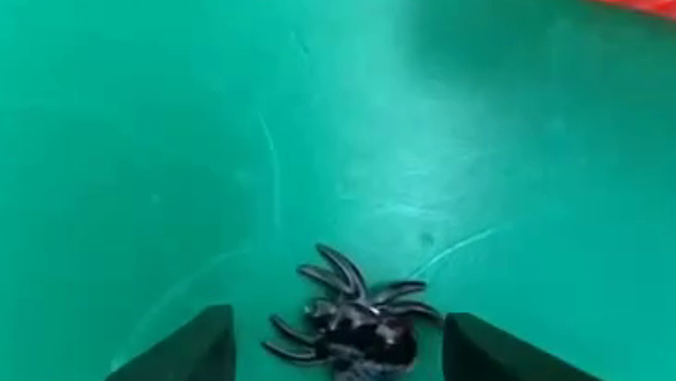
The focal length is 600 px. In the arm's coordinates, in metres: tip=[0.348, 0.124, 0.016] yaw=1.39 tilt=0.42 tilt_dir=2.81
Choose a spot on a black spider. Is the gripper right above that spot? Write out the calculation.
Black spider: pixel (350, 337)
Going straight down, the gripper lands at: (347, 335)
Gap right in the image ≈ 0.001 m
Gap up in the image ≈ 0.000 m
Image right, in the arm's axes = (cos(yaw), sin(yaw)) = (cos(1.39), sin(1.39)) = (0.180, 0.984)
Image up, in the arm's axes = (-sin(yaw), cos(yaw)) = (-0.984, 0.180)
Move = gap right × image right + gap up × image up = 0.001 × (0.180, 0.984) + 0.000 × (-0.984, 0.180) = (0.000, 0.001) m
Goal = tip + move = (0.348, 0.124) + (0.000, 0.001) = (0.348, 0.125) m
Length of the move = √(0.000² + 0.001²) = 0.001 m
Lined up (within 0.02 m)? 0.001 < 0.02, so yes
